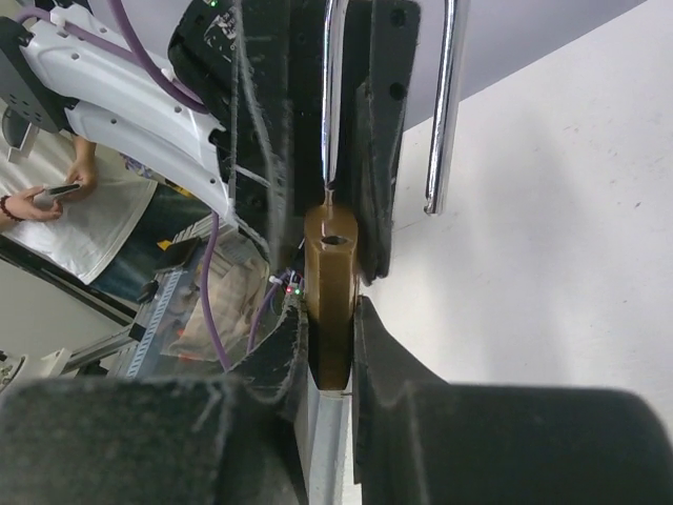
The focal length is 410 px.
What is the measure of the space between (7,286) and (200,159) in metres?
2.23

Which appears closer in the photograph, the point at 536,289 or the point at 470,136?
the point at 536,289

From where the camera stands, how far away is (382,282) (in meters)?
0.45

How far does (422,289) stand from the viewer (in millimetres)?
410

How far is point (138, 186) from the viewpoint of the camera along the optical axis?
5.024ft

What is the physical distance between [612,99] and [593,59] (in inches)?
3.34

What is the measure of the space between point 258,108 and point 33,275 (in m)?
2.49

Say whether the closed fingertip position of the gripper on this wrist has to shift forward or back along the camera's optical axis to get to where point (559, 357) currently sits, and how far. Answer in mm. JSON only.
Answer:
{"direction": "forward", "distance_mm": 142}

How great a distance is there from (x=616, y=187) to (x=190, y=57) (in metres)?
0.35

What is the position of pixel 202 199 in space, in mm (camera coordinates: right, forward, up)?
(-143, 431, 59)

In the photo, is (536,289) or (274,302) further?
(274,302)

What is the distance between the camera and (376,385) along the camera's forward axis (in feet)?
0.23

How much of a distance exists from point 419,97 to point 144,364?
2.100 ft

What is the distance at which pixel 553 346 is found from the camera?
0.980ft

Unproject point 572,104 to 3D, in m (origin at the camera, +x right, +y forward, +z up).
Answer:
(0.251, 0.434, 0.161)

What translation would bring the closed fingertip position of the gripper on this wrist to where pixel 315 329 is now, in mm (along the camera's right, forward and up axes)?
(-5, -32, -4)

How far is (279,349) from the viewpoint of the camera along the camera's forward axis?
9.2 centimetres

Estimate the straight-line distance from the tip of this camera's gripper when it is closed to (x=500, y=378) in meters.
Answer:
0.22

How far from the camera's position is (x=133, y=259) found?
1561 mm

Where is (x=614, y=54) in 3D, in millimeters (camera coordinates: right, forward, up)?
(301, 440, 219)

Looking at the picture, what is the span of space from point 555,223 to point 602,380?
0.478ft

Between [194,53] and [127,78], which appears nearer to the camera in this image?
[194,53]

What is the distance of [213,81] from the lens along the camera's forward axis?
25.5 cm

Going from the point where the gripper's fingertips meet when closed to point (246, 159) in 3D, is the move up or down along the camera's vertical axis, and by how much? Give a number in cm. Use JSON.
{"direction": "up", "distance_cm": 6.2}

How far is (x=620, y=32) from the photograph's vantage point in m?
0.46

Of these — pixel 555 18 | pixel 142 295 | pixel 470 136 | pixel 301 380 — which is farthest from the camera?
pixel 142 295

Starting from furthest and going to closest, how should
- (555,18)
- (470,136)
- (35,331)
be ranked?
1. (35,331)
2. (555,18)
3. (470,136)
